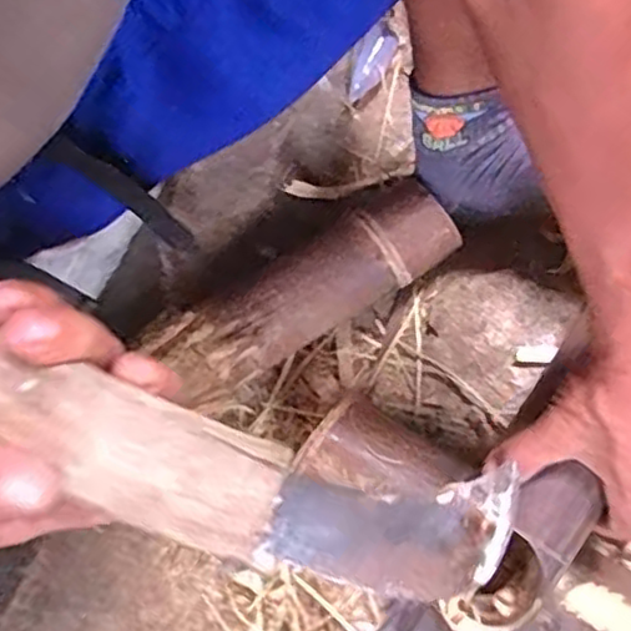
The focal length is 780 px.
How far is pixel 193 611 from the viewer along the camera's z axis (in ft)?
2.01

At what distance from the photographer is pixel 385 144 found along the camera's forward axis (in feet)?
2.13

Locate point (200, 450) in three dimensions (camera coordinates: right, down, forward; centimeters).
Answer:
(-3.8, 4.6, 29.2)

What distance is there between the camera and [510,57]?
30.6cm

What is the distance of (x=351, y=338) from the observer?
0.63 metres

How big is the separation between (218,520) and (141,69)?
0.25 metres

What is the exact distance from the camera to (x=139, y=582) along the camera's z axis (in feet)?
2.04

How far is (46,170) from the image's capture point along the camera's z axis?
1.467 feet

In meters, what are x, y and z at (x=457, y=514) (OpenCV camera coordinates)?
(0.057, 0.077, 0.313)

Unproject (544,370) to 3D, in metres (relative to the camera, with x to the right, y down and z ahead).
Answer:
(0.174, 0.042, 0.581)

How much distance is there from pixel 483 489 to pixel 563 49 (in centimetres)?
18.1

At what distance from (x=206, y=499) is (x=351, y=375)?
34.1cm

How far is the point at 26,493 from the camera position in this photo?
10.74 inches

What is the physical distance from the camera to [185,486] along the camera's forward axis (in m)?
0.29

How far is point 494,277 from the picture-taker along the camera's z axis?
23.66 inches

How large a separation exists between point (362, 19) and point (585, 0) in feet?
0.71

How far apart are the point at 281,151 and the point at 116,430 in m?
0.41
